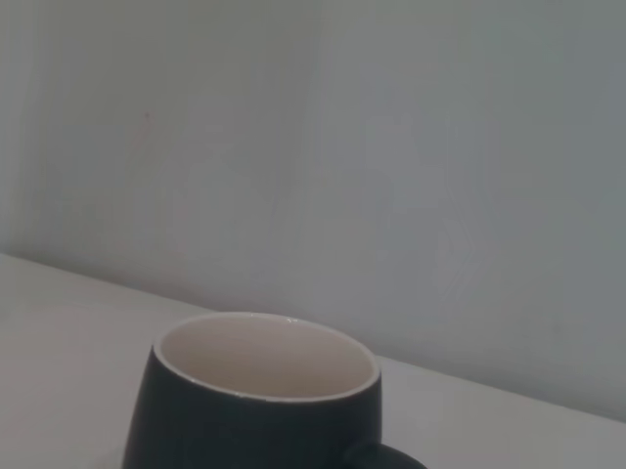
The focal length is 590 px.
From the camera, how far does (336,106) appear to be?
46.9 cm

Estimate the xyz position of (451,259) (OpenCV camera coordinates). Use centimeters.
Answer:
(10.5, 1.9, 47.1)

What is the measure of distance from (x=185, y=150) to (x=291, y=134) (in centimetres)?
9.8

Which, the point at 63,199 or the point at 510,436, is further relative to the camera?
the point at 63,199

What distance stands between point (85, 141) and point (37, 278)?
0.134 m

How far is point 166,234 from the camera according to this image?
0.534 m

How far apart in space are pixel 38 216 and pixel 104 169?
8.8cm

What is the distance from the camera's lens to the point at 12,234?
0.578 metres

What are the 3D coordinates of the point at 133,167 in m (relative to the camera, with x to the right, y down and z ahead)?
(-0.165, -0.061, 0.529)

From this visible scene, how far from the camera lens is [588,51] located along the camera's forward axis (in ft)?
1.362

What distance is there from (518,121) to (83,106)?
0.369 m

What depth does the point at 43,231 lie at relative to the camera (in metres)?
0.568

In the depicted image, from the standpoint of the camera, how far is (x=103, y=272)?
560 millimetres

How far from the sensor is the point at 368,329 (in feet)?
1.644

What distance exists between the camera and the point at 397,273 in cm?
48.4

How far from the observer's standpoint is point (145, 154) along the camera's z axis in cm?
52.4

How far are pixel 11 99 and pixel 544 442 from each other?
0.529 meters

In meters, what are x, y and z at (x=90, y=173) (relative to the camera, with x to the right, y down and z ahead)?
(-0.208, -0.057, 0.542)

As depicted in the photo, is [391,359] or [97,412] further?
[391,359]

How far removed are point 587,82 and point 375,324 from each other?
0.244m
